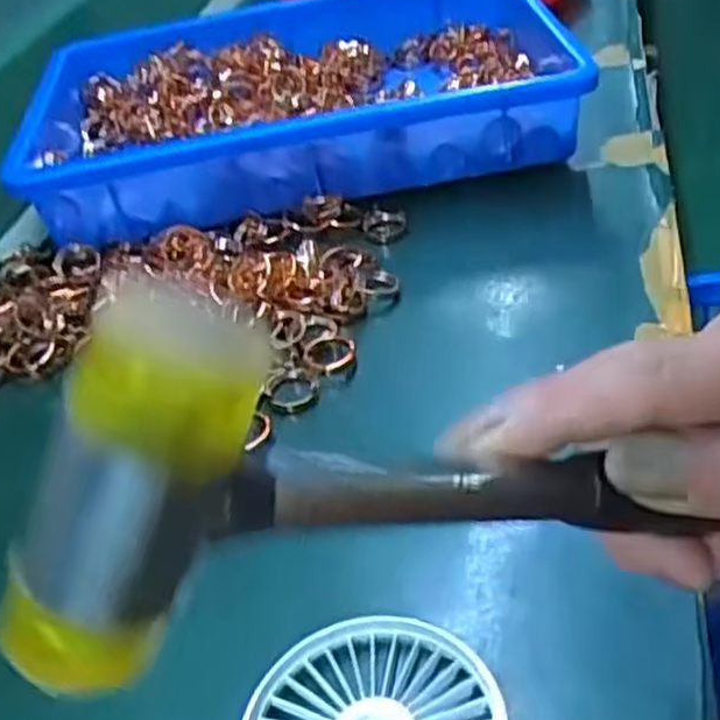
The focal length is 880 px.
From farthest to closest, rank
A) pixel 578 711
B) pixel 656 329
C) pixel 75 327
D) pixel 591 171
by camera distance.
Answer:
1. pixel 591 171
2. pixel 75 327
3. pixel 656 329
4. pixel 578 711

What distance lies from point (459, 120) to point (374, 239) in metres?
0.087

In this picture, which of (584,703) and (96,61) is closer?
(584,703)

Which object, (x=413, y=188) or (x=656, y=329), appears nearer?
(x=656, y=329)

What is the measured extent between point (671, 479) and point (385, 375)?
0.933 ft

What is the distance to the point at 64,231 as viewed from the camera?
557 millimetres

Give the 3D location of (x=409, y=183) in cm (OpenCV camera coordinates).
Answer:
(3.2, -11.3, 57.0)

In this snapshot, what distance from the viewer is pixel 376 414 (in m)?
0.448

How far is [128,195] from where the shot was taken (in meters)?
0.547

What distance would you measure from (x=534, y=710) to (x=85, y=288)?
0.353 metres

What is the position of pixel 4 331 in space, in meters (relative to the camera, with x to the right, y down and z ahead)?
(-0.195, -0.015, 0.502)

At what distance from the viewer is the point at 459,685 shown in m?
0.303

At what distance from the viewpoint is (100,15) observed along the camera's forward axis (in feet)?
5.660

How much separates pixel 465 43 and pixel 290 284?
0.298 metres

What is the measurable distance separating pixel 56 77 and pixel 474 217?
0.335 m

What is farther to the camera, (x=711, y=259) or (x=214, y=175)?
(x=711, y=259)

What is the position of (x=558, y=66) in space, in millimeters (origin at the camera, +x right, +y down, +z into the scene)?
(136, -200, 603)

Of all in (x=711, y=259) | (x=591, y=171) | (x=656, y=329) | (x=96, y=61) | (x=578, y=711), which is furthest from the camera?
(x=711, y=259)

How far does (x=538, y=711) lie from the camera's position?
0.983 feet

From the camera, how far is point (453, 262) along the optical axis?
1.669 feet

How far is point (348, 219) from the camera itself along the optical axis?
54.7 cm

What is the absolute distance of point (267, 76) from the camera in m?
0.671

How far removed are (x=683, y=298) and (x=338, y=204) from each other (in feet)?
0.701
